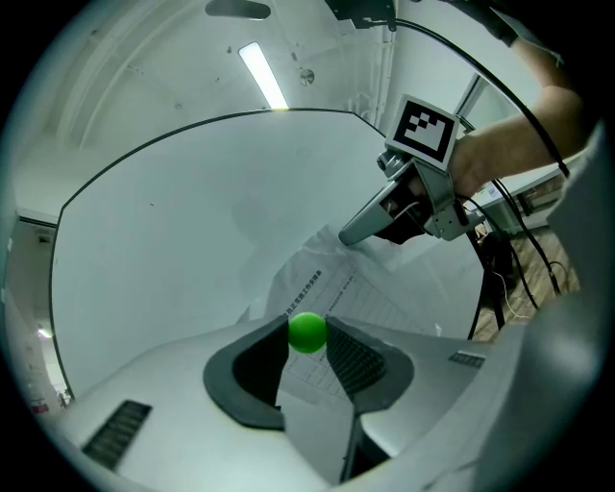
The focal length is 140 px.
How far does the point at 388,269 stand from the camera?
8.75 inches

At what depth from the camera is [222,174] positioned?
0.222 m

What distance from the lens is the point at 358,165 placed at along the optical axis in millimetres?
320

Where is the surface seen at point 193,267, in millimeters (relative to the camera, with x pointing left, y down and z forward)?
(146, 29, 158)

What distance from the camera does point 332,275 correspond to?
0.638 ft

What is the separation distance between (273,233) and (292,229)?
2.9cm

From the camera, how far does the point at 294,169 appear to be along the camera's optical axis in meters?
0.262

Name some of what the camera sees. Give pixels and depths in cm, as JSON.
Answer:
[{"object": "small green ball magnet", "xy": [308, 331], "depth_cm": 9.6}, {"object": "paper", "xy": [336, 298], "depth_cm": 18.4}]

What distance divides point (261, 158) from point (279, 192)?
9.9cm

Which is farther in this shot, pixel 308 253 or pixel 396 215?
pixel 308 253

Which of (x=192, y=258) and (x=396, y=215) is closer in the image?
(x=396, y=215)

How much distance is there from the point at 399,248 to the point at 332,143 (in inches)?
12.08

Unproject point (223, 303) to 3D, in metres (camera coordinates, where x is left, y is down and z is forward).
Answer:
(0.099, 0.070, 0.152)

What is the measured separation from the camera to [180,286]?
0.144 m

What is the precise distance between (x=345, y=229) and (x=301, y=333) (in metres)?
0.130

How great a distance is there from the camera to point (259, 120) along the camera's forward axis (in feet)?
1.030

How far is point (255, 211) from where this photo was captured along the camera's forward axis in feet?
0.684

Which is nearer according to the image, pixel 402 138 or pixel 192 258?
pixel 402 138
